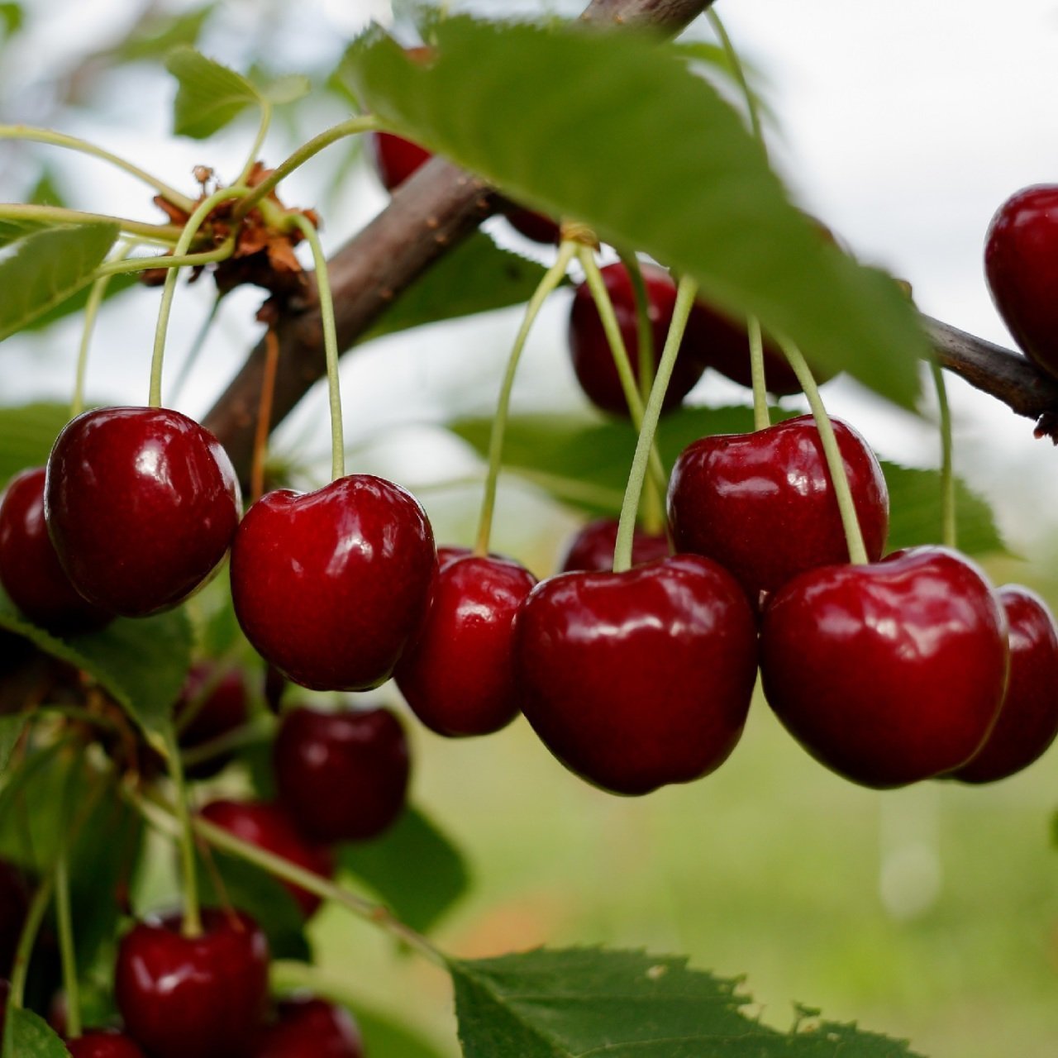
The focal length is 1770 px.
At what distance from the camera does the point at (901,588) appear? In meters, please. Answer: approximately 0.177 meters
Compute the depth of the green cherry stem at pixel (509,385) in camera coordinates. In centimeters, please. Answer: approximately 22.1 centimeters
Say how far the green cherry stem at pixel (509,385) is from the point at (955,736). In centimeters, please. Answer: approximately 7.4 centimeters
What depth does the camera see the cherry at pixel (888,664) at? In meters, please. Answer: approximately 0.176 meters
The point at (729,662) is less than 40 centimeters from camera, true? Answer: yes
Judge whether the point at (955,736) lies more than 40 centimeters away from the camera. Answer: no
